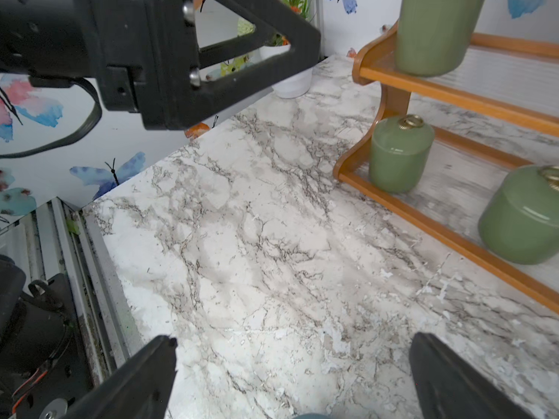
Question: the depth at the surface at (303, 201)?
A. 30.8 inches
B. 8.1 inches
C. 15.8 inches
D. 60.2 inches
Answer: C.

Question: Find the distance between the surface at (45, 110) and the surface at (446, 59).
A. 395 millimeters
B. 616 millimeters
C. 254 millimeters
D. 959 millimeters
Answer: B.

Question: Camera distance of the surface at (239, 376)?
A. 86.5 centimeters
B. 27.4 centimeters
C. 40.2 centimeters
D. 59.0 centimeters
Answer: B.

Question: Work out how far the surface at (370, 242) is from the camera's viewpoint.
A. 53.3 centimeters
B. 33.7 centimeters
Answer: B.

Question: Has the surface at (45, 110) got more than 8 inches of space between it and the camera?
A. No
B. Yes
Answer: B.

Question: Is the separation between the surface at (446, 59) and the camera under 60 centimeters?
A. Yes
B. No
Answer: A.

